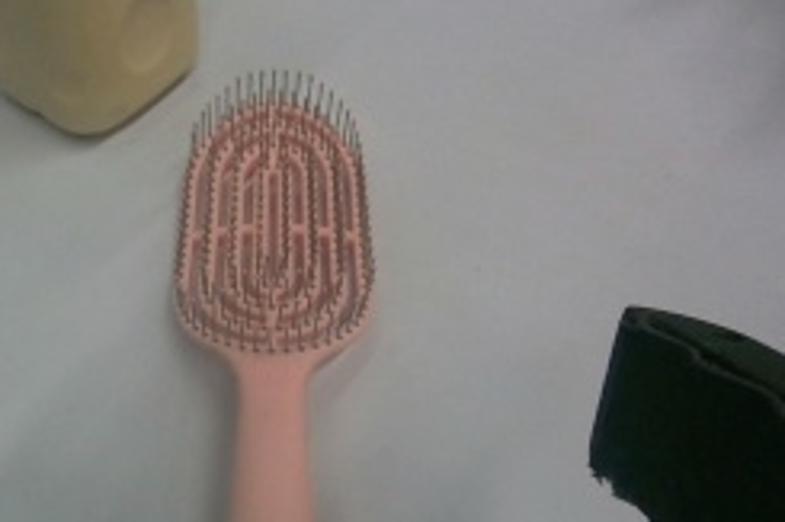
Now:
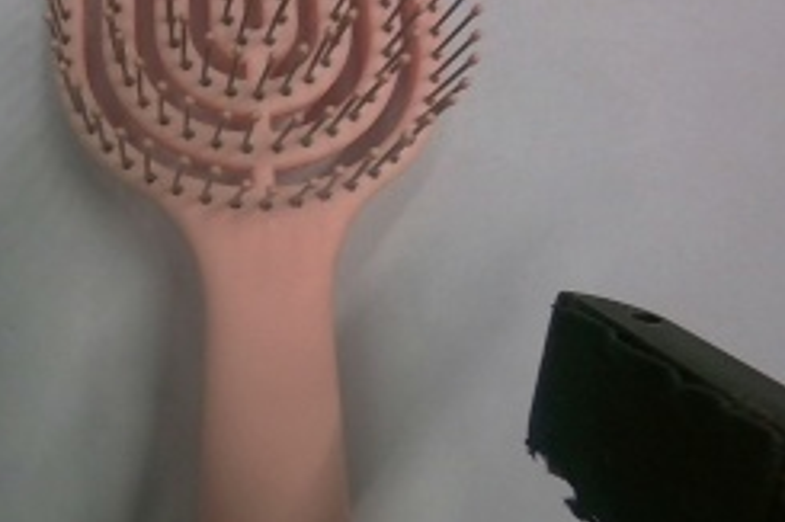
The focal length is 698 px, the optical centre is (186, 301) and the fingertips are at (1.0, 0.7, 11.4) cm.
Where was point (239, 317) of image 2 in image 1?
[254, 400]
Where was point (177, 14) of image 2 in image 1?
[234, 274]
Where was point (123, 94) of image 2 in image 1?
[205, 306]
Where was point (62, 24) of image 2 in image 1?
[179, 279]
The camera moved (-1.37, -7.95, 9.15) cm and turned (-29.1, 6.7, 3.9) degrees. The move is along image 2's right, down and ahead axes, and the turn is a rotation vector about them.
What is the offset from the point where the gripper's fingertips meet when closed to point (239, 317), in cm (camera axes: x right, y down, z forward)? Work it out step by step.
Same point in image 1: (254, 400)
Lens distortion: small
With the camera's turn undone = (254, 400) rotated by (29.1, -6.7, -3.9) degrees = (166, 31)
Parallax in y = 31 - 317 = -286 px
Pixels from centre = 31 - 301 = -270 px
Depth = (focal length * move down - pixels from centre * move ahead) / parallax = (698 * (-7.95) - (-270) * 9.15) / (-286) = (-5549.1 - (-2470.5)) / (-286) = -3078.6 / (-286) = 10.8 cm
Right of the camera = (x - centre x) * depth / focal length = (239 - 186) * 10.8 / 698 = 0.8 cm
Down from the camera = (y - centre y) * depth / focal length = (317 - 301) * 10.8 / 698 = 0.2 cm
From the fingertips = (right, down, depth) - fingertips = (0.8, 0.2, 10.8) - (1.0, 0.7, 11.4) = (-0.2, -0.5, -0.6) cm
Would the fingertips close on that exact spot? yes
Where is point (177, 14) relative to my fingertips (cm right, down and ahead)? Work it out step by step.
Same point in image 1: (234, 274)
Lens distortion: small
With the camera's turn undone = (234, 274) rotated by (29.1, -6.7, -3.9) degrees = (136, -124)
Parallax in y = -124 - 14 = -138 px
Pixels from centre = -124 - 301 = -425 px
Depth = (focal length * move down - pixels from centre * move ahead) / parallax = (698 * (-7.95) - (-425) * 9.15) / (-138) = (-5549.1 - (-3888.75)) / (-138) = -1660.35 / (-138) = 12.0 cm
Right of the camera = (x - centre x) * depth / focal length = (177 - 186) * 12.0 / 698 = -0.2 cm
Down from the camera = (y - centre y) * depth / focal length = (14 - 301) * 12.0 / 698 = -4.9 cm
From the fingertips = (right, down, depth) - fingertips = (-0.2, -4.9, 12.0) - (1.0, 0.7, 11.4) = (-1.2, -5.6, 0.6) cm
Would the fingertips close on that exact spot? no
